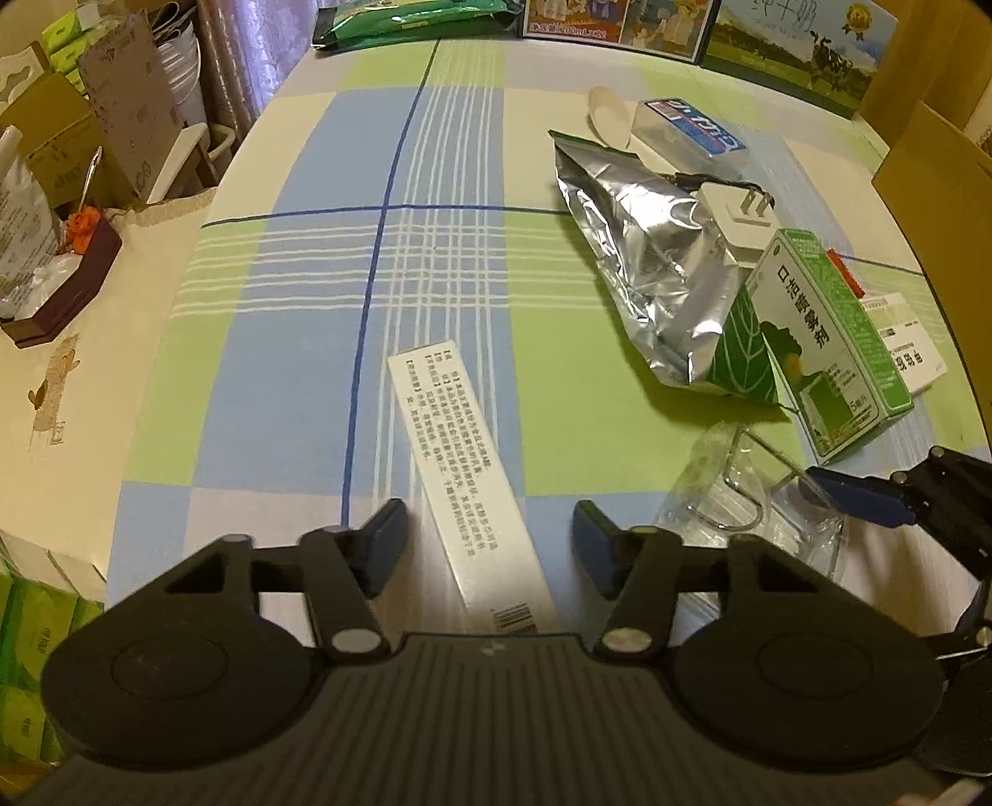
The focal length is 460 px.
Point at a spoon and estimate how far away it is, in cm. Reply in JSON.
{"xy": [611, 121], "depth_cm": 31.2}
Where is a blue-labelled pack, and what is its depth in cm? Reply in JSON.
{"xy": [694, 130], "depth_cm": 27.9}
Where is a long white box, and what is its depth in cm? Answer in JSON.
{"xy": [471, 490], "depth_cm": 14.7}
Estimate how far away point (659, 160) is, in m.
0.30
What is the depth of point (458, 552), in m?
0.14
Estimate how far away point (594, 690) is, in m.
0.05
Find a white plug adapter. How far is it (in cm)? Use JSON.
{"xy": [738, 217], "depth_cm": 23.9}
